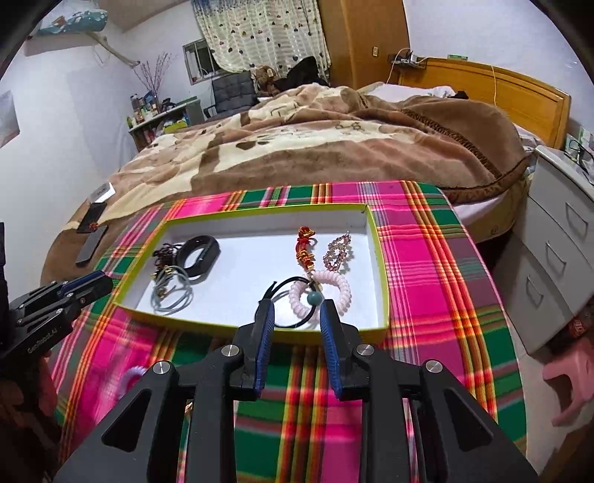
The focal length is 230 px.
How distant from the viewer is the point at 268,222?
0.920 feet

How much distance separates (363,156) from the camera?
1.791 ft

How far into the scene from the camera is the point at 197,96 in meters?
1.994

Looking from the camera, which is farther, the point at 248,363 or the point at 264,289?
the point at 264,289

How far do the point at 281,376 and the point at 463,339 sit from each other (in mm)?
158

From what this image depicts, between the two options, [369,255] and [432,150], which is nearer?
[369,255]

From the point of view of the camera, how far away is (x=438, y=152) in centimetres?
53.9

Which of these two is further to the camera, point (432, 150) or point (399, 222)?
point (432, 150)

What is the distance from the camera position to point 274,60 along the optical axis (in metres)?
1.818

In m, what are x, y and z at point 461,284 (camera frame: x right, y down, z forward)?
(0.169, 0.036, 0.186)

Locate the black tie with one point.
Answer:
(286, 294)

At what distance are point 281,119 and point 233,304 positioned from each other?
98.3cm

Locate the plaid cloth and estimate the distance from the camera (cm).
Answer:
[427,282], 19.8 cm

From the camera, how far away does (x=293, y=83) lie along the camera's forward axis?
1844 mm

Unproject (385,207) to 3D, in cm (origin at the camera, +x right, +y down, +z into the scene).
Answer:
(12.2, -5.7, 29.2)

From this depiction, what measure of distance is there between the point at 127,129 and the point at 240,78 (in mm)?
1318

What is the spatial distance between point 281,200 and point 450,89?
1.391m

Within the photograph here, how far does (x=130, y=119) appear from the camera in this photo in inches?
65.99

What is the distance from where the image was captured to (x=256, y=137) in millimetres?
789
